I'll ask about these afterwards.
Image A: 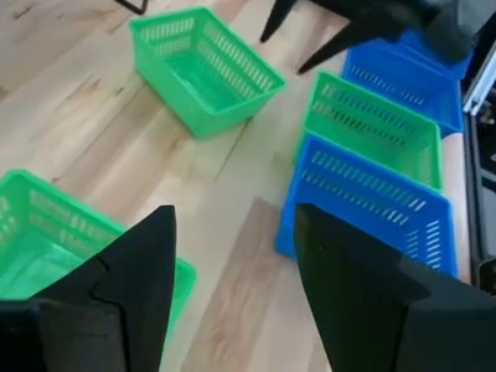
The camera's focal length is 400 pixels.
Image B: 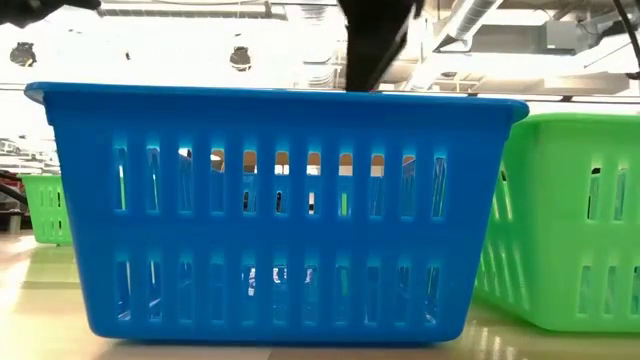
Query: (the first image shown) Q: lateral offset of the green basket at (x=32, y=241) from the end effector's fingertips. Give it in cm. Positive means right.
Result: -14
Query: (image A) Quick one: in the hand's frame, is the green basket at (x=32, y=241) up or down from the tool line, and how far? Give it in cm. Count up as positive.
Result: -12
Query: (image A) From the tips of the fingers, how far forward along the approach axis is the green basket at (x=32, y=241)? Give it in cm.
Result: 18
